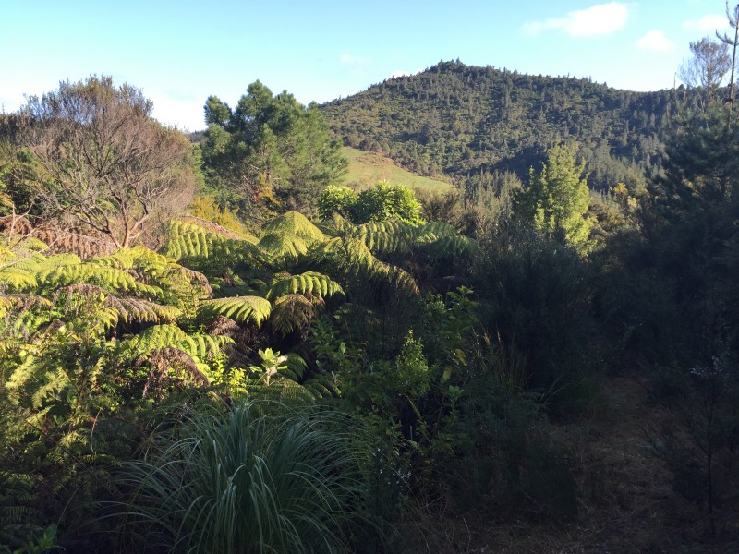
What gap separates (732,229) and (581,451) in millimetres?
5206

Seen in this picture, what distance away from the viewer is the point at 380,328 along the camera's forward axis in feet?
13.4

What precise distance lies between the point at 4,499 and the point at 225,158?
114ft

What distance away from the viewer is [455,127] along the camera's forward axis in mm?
78250

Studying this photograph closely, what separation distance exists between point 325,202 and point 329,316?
10.4 meters

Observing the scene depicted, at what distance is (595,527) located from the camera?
2.87 m

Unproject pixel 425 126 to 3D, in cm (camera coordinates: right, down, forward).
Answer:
(817, -2208, 7956)

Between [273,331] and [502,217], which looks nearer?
[273,331]

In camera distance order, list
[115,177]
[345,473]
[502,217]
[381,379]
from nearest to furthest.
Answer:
[345,473], [381,379], [502,217], [115,177]

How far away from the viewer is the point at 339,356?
358cm

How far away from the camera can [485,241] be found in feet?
22.2

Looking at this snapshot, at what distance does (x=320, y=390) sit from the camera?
3770 mm

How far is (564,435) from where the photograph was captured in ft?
12.5

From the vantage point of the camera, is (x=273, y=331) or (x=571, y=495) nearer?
(x=571, y=495)

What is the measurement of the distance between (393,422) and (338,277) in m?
2.77

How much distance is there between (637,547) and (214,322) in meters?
3.30

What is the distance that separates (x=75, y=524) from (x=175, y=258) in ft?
14.3

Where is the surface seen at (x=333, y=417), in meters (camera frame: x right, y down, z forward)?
(-0.22, 0.84, 3.23)

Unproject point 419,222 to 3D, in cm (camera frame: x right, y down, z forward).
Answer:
(105, -114, 1132)

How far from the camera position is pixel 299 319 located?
475 centimetres

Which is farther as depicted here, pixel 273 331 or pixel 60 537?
pixel 273 331

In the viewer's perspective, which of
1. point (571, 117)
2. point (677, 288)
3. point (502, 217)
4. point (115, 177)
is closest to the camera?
point (677, 288)

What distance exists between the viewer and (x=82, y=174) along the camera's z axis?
13.8 m
